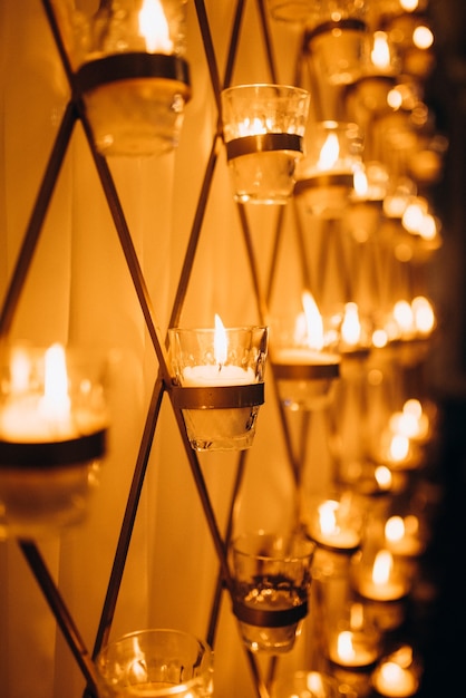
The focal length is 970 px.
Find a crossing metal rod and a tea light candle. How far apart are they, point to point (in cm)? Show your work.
Crossing metal rod: pixel (60, 612), depth ≈ 62.1 cm
Tea light candle: pixel (381, 580), depth ≈ 101.8 cm
Gap across the image ≈ 27.6 cm
Depth gap = 101.8 − 62.1 = 39.7 cm
Total distance = √(gap across the image² + depth gap²) = √(27.6² + 39.7²) = 48.4 cm
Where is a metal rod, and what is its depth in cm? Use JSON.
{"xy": [128, 519], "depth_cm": 66.7}
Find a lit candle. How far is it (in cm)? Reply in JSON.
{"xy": [307, 339], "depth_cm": 76.5}
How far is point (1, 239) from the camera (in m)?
0.662
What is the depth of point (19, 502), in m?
0.516
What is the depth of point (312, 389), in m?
0.751
